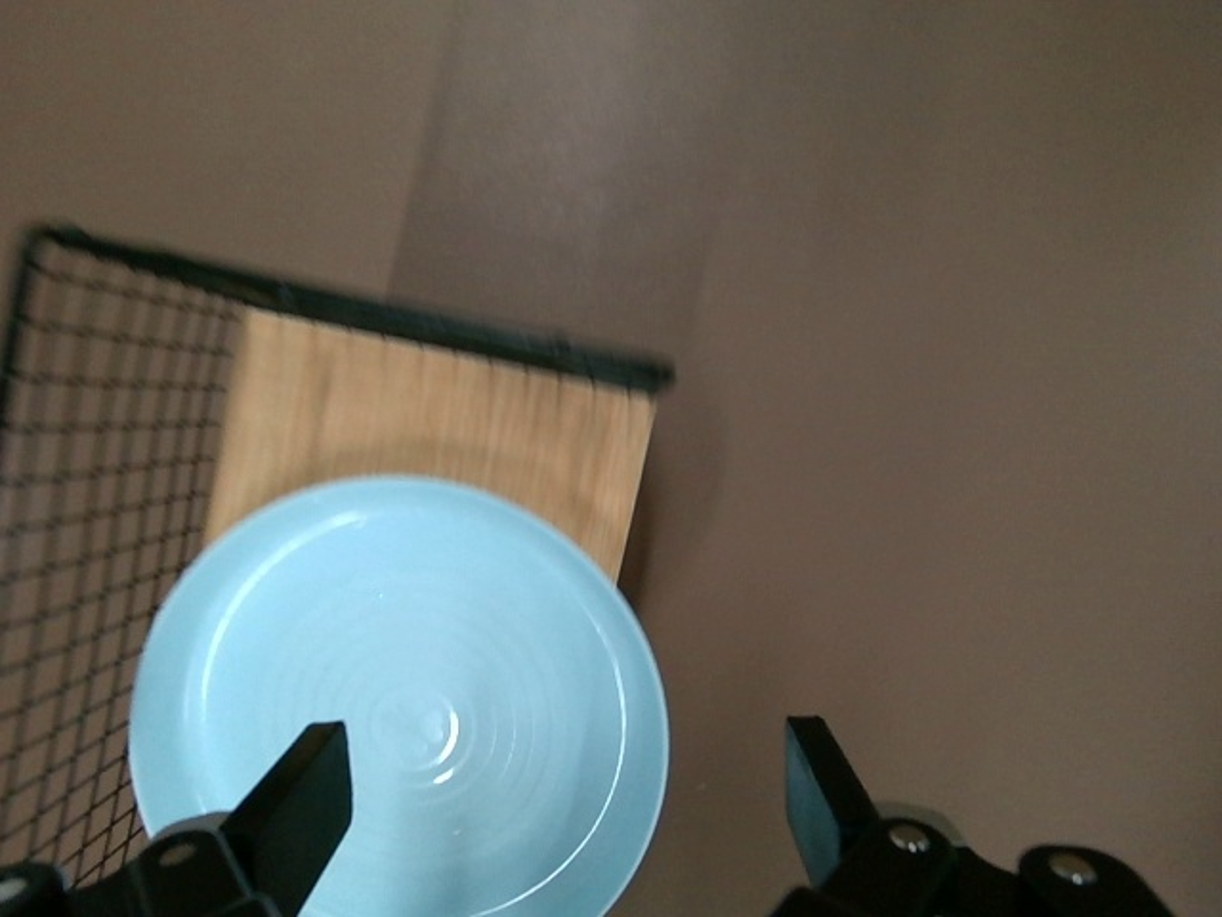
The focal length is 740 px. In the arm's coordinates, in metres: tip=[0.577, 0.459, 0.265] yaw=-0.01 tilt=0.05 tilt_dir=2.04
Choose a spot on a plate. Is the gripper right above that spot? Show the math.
Plate: pixel (400, 698)
Where the gripper would land: (588, 615)
Error right in the picture ≈ -0.069 m
Error up in the picture ≈ -0.032 m
Picture right, in the arm's axes = (cos(yaw), sin(yaw)) = (cos(-0.01), sin(-0.01)) = (1.000, -0.010)
Picture up, in the arm's axes = (-sin(yaw), cos(yaw)) = (0.010, 1.000)
Move = error right · picture right + error up · picture up = -0.069 · (1.000, -0.010) + (-0.032) · (0.010, 1.000) = (-0.069, -0.031) m
Goal = tip + move = (0.577, 0.459) + (-0.069, -0.031) = (0.508, 0.428) m
Distance to move = √((-0.069)² + (-0.031)²) = 0.076 m
Lined up (within 0.02 m)? 0.076 ≥ 0.02, so no
